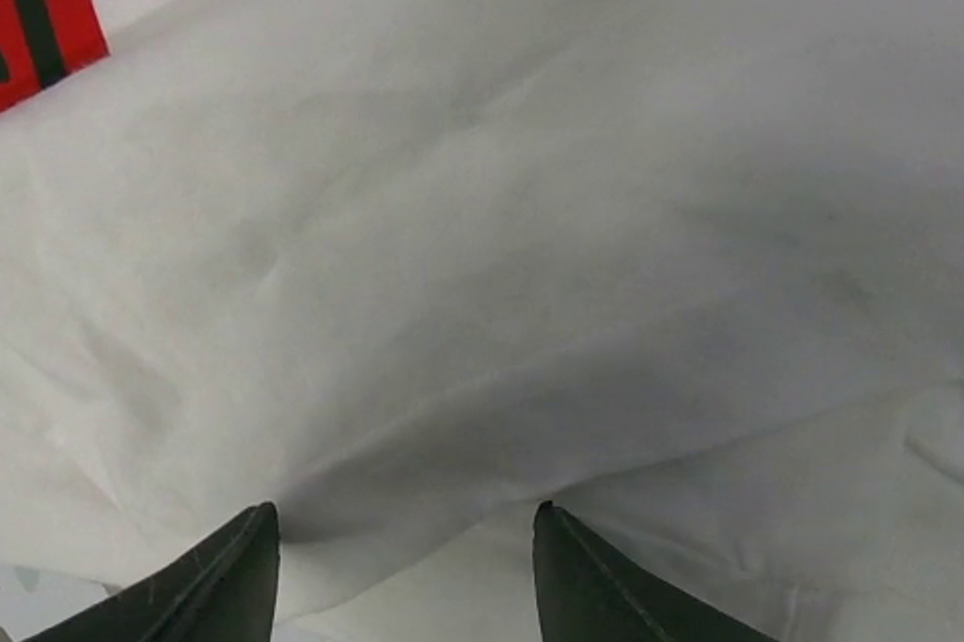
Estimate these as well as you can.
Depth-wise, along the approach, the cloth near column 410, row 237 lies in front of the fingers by 3cm.
